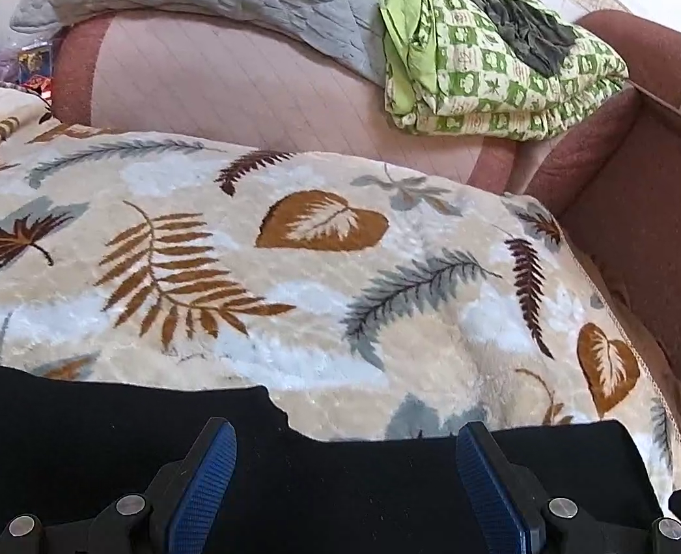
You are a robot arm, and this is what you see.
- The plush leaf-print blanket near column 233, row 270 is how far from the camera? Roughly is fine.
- 0.31 metres
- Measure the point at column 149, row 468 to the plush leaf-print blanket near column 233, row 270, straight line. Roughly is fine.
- 0.18 metres
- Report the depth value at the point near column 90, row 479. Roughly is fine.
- 0.14 metres
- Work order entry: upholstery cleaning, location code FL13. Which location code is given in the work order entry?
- Location code FL13
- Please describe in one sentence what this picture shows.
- The picture shows a sofa covered with a patterned throw, with folded bedding resting along its back and a dark gripper with two fingers in the foreground.
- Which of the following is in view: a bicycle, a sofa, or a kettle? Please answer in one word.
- Sofa
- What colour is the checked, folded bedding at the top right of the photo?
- The folded bedding is green and white.
